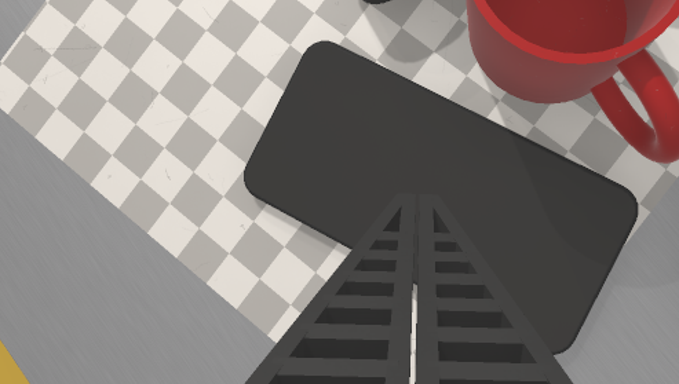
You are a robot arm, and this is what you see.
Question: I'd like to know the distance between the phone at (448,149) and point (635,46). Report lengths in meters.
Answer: Around 0.094 m.

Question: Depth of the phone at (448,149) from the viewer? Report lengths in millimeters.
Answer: Around 232 mm.

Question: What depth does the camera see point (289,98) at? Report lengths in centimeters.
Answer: Around 24.9 cm.

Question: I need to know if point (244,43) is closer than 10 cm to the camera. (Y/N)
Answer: N.

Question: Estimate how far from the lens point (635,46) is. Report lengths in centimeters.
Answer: Around 15.0 cm.

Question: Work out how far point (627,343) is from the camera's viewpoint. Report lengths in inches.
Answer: Around 8.8 in.

